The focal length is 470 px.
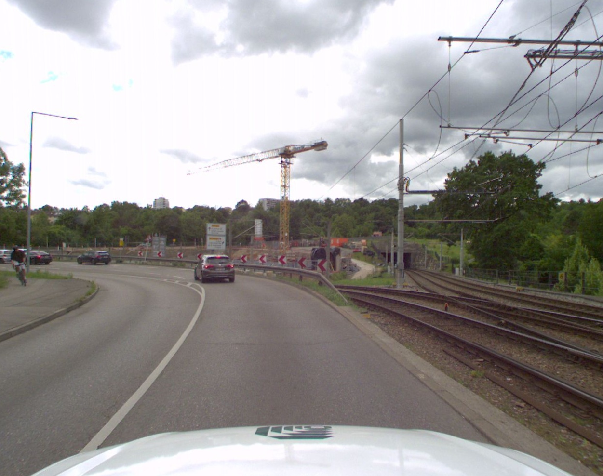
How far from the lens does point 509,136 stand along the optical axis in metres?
11.8

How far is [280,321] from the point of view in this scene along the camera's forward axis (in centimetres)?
1134

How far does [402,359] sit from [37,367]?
17.7 ft

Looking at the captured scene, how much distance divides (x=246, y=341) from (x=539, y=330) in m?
6.34

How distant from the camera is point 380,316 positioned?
13.9 meters

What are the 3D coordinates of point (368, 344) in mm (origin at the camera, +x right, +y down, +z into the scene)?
(1186, 1897, 8449)

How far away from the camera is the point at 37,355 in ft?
25.7

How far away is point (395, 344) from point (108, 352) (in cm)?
503

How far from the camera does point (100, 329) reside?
1030cm

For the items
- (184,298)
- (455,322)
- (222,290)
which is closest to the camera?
(455,322)

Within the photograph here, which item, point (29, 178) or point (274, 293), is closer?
point (274, 293)

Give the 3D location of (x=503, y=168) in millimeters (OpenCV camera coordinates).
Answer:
(33463, -11269, 78955)

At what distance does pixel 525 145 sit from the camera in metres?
12.5

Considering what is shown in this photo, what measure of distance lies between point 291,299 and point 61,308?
7.42 metres

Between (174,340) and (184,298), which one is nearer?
(174,340)

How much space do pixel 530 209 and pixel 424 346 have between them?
229ft

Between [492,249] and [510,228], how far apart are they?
9.54 metres

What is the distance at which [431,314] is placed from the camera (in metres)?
15.1

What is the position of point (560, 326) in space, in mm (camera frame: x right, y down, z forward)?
(6277, 2122, 11498)

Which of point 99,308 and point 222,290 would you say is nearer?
point 99,308

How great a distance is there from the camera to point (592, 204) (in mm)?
72579

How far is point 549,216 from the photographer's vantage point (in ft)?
243

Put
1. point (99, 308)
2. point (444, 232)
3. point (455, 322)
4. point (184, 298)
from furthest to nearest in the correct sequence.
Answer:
point (444, 232)
point (184, 298)
point (99, 308)
point (455, 322)
